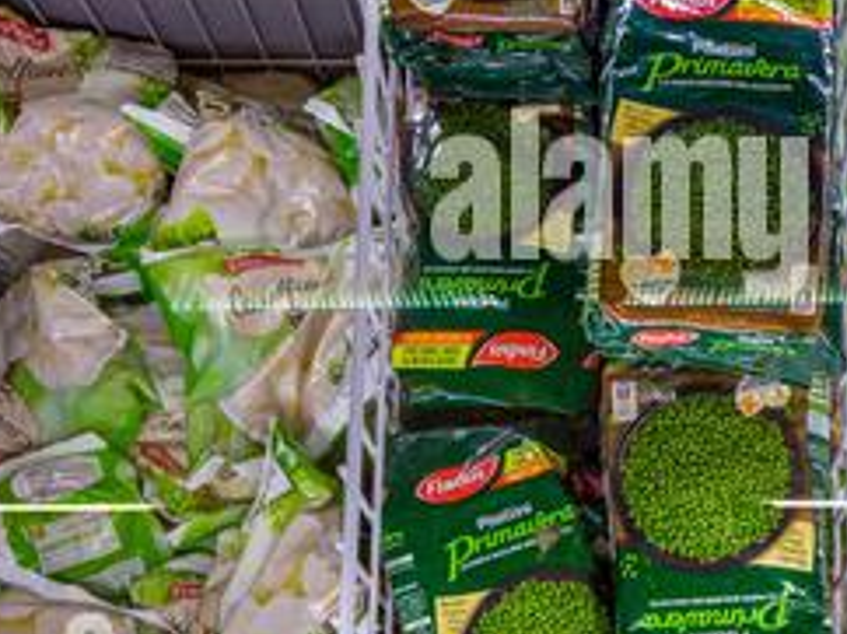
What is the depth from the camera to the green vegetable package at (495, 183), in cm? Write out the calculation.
Edges: (410, 177), (604, 177)
True size across the line of sight: about 19.5 cm
Size in pixels = 604 - 410 = 194 px
Focal length: about 1590 px
Depth = focal length * true size / size in pixels = 1590 * 19.5 / 194 = 159.8 cm
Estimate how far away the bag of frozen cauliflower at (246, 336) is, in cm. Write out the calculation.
Edges: (244, 249), (244, 454)
True size across the line of sight: about 23.7 cm
Size in pixels = 454 - 249 = 205 px
Depth = focal length * true size / size in pixels = 1590 * 23.7 / 205 = 183.8 cm
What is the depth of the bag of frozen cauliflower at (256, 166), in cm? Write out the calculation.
Edges: (148, 221), (355, 220)
True size across the line of sight: about 24.9 cm
Size in pixels = sqrt((355 - 148)^2 + (221 - 220)^2) = 207 px
Depth = focal length * true size / size in pixels = 1590 * 24.9 / 207 = 191.3 cm
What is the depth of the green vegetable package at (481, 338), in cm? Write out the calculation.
Edges: (390, 352), (594, 352)
True size across the line of sight: about 20.4 cm
Size in pixels = 594 - 390 = 204 px
Depth = focal length * true size / size in pixels = 1590 * 20.4 / 204 = 159.0 cm
